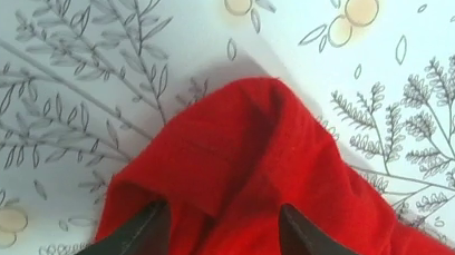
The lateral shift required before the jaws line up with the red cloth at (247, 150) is 0.01 m right.
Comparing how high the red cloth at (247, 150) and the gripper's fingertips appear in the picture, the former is higher.
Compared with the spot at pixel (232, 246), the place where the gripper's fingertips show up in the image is higher.
